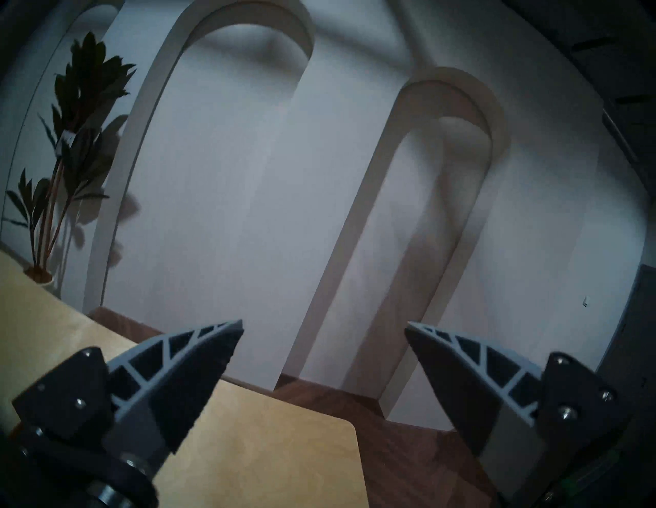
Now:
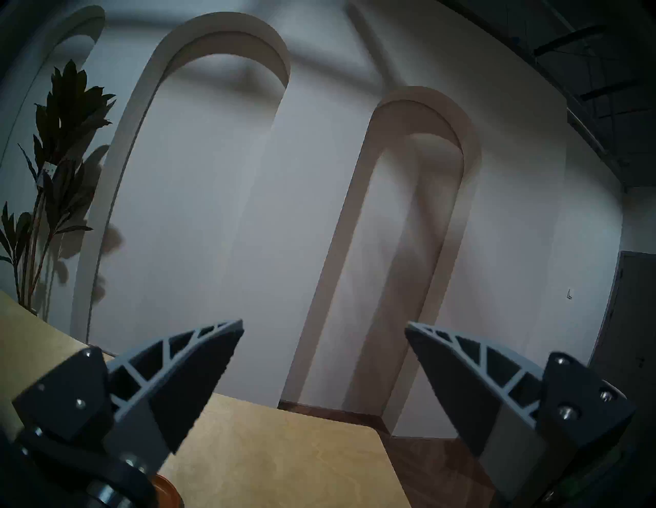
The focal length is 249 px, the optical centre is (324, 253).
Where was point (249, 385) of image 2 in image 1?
[252, 357]
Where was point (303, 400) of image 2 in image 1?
[304, 376]
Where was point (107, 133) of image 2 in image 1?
[126, 103]
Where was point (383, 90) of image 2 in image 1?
[411, 69]
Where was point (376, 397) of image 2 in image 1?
[375, 381]
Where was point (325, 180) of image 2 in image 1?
[342, 161]
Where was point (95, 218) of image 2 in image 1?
[113, 186]
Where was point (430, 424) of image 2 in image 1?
[425, 414]
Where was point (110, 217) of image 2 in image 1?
[128, 186]
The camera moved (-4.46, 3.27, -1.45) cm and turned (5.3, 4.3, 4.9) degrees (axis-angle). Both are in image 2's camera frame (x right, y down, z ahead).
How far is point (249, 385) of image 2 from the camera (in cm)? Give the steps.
In image 1: (252, 357)
Lens distortion: too large to triangulate
Depth by eye ≈ 134.7 cm
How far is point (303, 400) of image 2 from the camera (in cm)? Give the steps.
In image 1: (304, 376)
Lens distortion: too large to triangulate
Depth by eye ≈ 159.3 cm
